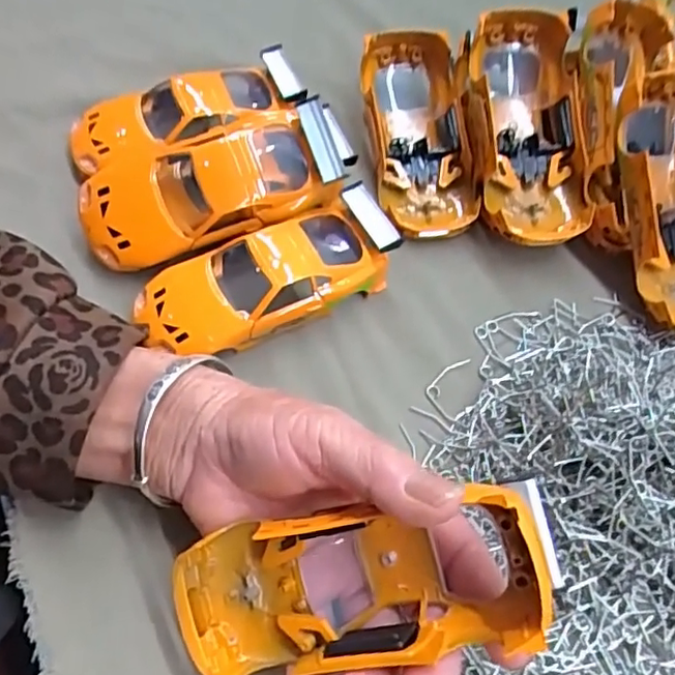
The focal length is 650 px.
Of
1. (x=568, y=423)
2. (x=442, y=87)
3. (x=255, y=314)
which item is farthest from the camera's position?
(x=442, y=87)

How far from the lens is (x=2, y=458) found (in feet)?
0.823

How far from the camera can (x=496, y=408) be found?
306mm

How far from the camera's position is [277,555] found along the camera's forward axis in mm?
237

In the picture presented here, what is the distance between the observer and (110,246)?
326 millimetres

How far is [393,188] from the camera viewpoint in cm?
37.4

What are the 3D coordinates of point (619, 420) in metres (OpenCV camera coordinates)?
(0.121, 0.036, 0.277)

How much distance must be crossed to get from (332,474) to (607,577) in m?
0.136

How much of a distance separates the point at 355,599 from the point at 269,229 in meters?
0.181

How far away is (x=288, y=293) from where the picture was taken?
0.318 m

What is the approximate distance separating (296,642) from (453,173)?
0.859ft

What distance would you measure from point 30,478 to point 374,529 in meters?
0.134

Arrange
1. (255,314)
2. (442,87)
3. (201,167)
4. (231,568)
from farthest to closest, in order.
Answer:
(442,87) > (201,167) > (255,314) > (231,568)

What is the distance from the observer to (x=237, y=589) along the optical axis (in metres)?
0.248

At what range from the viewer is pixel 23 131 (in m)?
0.382

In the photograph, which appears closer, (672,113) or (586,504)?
(586,504)

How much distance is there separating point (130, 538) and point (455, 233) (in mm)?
229

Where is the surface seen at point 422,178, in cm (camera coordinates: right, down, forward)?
(5.0, -9.3, 37.8)

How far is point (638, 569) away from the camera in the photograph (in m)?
0.267

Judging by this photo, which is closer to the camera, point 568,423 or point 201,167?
point 568,423

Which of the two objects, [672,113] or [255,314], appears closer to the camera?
[255,314]

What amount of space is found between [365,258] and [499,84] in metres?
0.181

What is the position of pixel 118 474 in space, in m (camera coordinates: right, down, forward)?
(-0.089, 0.056, 0.264)
